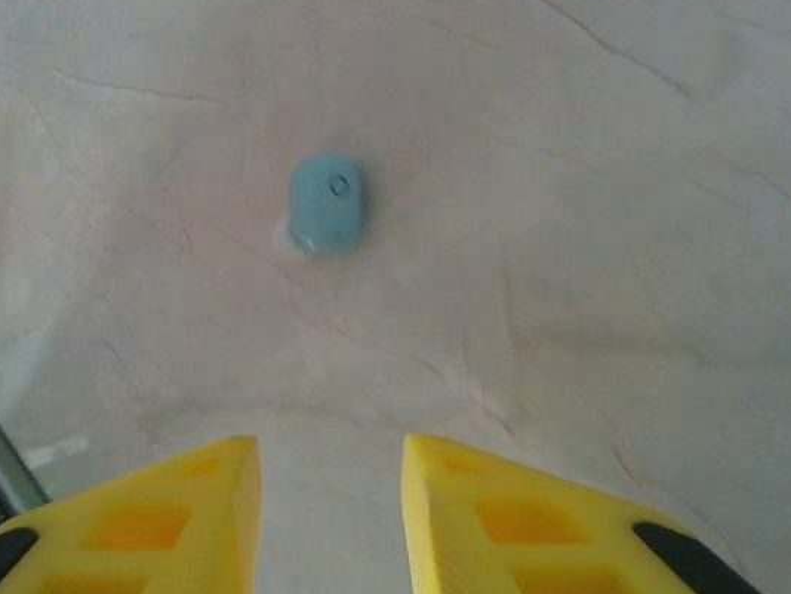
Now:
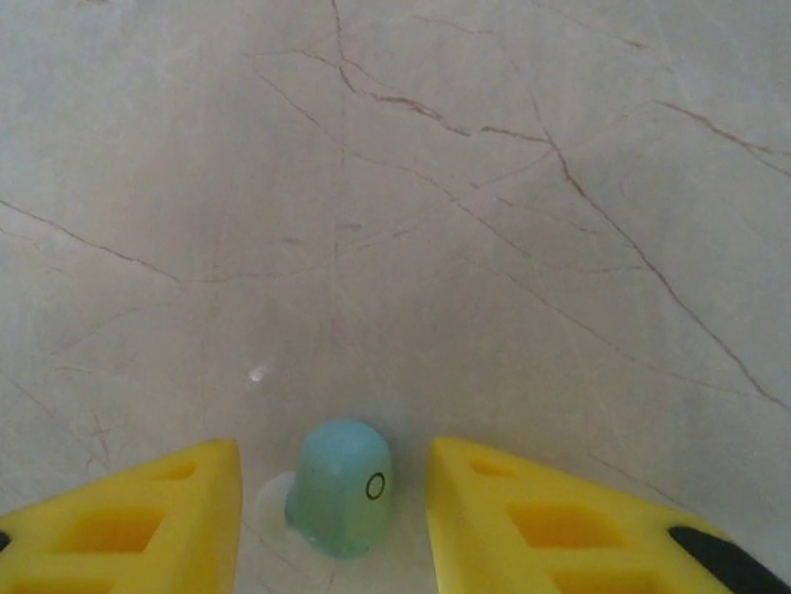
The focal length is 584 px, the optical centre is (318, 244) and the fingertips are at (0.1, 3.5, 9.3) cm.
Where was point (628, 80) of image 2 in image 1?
out of view
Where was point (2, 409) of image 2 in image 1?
[126, 234]
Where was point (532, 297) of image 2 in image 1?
[443, 31]
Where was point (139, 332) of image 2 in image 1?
[202, 147]
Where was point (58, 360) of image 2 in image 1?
[155, 186]
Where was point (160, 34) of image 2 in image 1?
out of view
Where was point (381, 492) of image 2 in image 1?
[347, 193]
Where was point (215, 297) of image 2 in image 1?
[245, 104]
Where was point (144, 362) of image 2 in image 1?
[206, 168]
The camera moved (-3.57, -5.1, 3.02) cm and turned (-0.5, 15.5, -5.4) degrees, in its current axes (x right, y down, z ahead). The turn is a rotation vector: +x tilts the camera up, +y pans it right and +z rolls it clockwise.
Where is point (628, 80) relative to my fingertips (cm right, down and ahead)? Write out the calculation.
Same point in image 1: out of view, so can't triangulate
Estimated depth ≈ 8.3 cm
Right of the camera = (x − centre x) × depth ÷ focal length = (628 − 318) × 8.3 ÷ 584 = 4.4 cm
Down from the camera = (y − centre y) × depth ÷ focal length = (80 − 244) × 8.3 ÷ 584 = -2.3 cm
Offset = (right, down, depth) − fingertips = (4.4, -2.3, 8.3) − (0.1, 3.5, 9.3) = (4.3, -5.8, -1.0) cm
If I closed now, would that point be between the fingertips? no
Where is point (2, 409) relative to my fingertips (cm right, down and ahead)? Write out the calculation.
Same point in image 1: (126, 234)
Lens distortion: small
Without the rotation = (126, 234) rotated by (0.5, -15.5, 5.4) degrees = (-69, 198)
Parallax in y = 198 − 409 = -211 px
Pixels from centre = 198 − 244 = -46 px
Depth = (focal length × move down − pixels from centre × move ahead) ÷ parallax = (584 × (-5.1) − (-46) × 3.02) ÷ (-211) = (-2978.4 − (-138.92)) ÷ (-211) = -2839.48 ÷ (-211) = 13.5 cm
Right of the camera = (x − centre x) × depth ÷ focal length = (2 − 318) × 13.5 ÷ 584 = -7.3 cm
Down from the camera = (y − centre y) × depth ÷ focal length = (409 − 244) × 13.5 ÷ 584 = 3.8 cm
Offset = (right, down, depth) − fingertips = (-7.3, 3.8, 13.5) − (0.1, 3.5, 9.3) = (-7.4, 0.3, 4.2) cm
If I closed now, would that point be between the fingertips? no
